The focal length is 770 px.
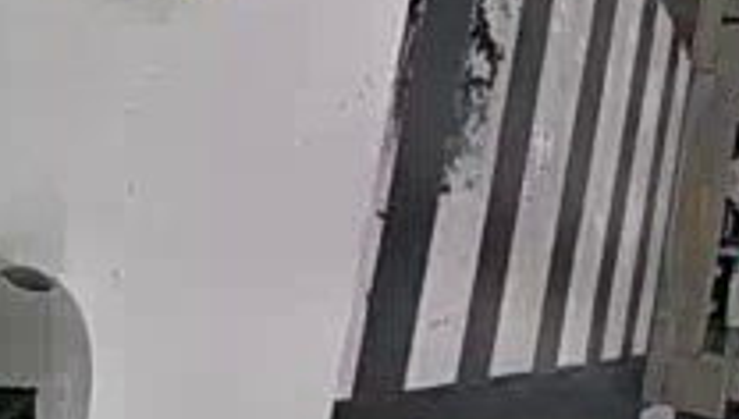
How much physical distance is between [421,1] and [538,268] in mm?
1619

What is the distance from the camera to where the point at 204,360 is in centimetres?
40.1

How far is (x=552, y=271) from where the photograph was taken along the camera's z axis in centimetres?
357.8

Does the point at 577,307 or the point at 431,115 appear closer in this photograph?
the point at 431,115

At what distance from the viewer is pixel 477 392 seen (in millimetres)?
2969

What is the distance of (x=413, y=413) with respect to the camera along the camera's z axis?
2.48 m

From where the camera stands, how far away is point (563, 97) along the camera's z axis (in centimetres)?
337.5

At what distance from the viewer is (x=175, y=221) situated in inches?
14.51

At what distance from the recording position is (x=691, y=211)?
6.58m

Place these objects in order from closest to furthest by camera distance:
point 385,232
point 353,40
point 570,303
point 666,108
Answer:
point 353,40 < point 385,232 < point 570,303 < point 666,108

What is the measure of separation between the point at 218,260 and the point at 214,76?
9.5 centimetres

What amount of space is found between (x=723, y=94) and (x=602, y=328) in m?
3.42

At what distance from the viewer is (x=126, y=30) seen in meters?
0.32

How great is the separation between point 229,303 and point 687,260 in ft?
22.04

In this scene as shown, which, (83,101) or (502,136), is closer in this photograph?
(83,101)

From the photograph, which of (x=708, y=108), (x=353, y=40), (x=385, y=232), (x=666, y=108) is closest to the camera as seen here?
(x=353, y=40)

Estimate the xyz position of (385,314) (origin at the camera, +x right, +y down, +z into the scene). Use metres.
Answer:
(0.042, 0.296, 2.221)

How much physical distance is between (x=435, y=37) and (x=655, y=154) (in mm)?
3504

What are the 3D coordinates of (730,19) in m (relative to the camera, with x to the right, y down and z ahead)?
(2.866, -1.524, 6.247)

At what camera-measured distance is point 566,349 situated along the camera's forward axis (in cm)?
396.5

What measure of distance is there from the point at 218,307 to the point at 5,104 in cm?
16.5

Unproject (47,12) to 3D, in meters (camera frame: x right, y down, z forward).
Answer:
(-0.125, -0.077, 0.289)

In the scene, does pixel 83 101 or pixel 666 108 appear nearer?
pixel 83 101
